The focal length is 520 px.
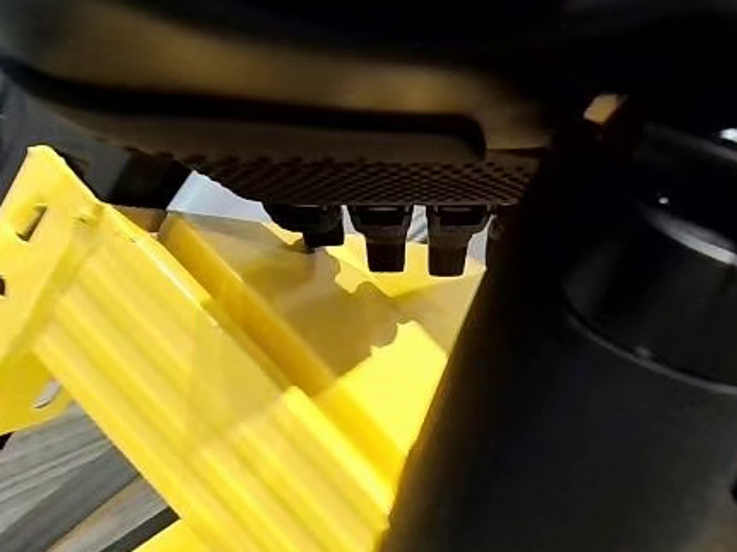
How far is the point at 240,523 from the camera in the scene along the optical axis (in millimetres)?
126

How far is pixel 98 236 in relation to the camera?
136mm

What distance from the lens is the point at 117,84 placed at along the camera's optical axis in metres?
0.059

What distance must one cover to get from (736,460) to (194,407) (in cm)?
11.4

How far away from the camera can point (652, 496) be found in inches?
2.19

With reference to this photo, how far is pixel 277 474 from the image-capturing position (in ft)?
0.399

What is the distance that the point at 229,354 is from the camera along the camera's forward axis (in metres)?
0.125

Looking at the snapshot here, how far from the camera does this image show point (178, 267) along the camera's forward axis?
13.3 centimetres

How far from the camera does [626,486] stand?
0.056 m

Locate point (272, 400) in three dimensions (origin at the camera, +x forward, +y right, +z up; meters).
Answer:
(0.121, -0.022, -0.029)

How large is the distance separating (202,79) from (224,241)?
0.310ft

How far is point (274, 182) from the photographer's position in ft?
0.295

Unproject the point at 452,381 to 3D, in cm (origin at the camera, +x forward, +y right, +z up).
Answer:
(7.0, 1.2, -1.5)

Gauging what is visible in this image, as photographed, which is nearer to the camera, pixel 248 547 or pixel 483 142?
pixel 483 142

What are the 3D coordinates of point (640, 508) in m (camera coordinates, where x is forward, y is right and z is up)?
(0.057, 0.032, -0.027)

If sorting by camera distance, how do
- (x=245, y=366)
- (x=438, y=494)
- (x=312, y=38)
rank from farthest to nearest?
(x=245, y=366) → (x=438, y=494) → (x=312, y=38)

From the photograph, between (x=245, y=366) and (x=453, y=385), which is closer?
(x=453, y=385)

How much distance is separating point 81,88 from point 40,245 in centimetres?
9.6

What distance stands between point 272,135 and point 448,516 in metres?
0.056

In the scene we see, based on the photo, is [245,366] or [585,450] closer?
[585,450]

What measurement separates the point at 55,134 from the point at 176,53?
10.3cm

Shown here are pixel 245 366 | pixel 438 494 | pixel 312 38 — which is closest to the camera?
pixel 312 38

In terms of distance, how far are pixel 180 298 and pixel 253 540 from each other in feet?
0.200
